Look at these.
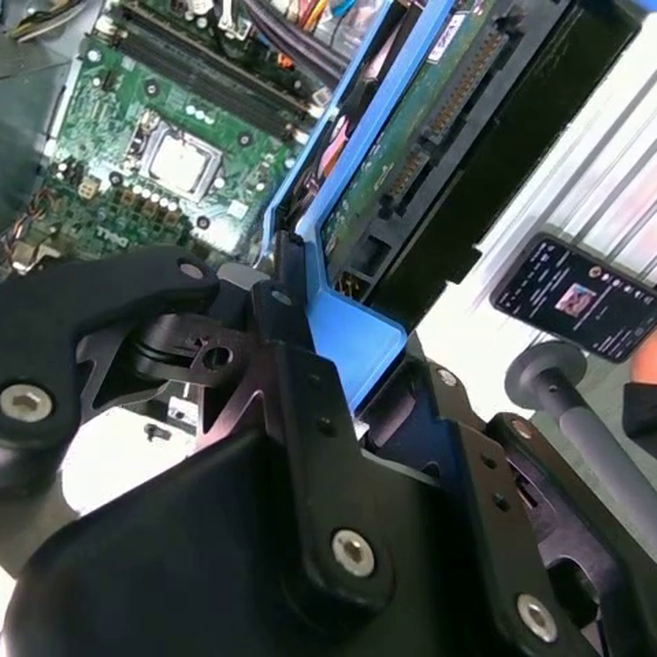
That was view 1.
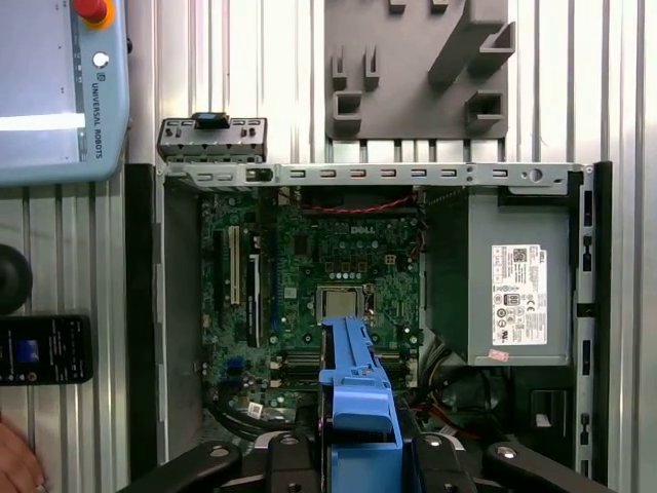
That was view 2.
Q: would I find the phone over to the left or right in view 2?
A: left
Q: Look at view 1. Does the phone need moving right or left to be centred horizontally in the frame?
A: left
